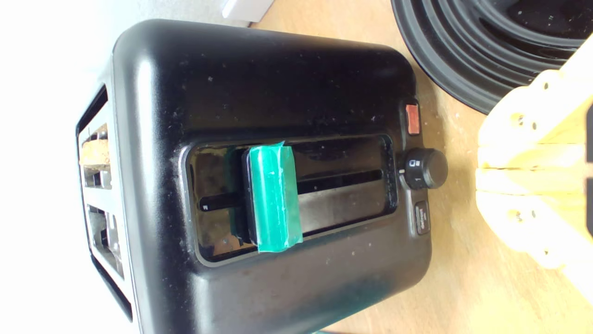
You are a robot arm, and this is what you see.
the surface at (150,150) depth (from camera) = 184 mm.
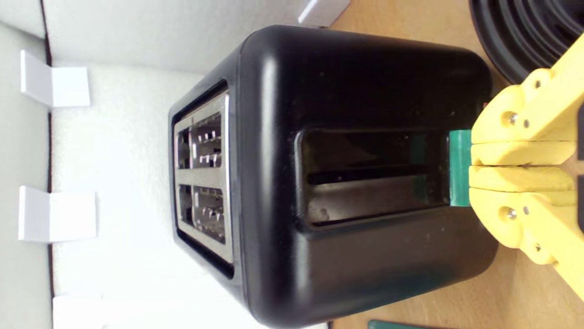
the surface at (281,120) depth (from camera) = 221 mm.
